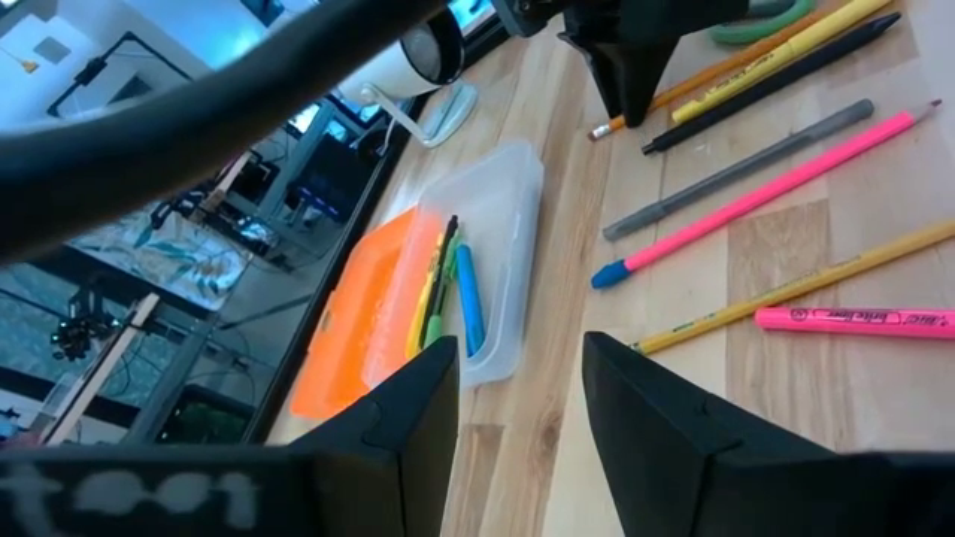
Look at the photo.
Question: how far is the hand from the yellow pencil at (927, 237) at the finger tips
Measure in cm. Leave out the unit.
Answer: 18.8

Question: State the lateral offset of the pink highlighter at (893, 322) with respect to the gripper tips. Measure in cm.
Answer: right by 14.3

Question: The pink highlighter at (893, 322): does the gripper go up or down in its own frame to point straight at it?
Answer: down

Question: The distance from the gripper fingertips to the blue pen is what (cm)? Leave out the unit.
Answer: 30.7

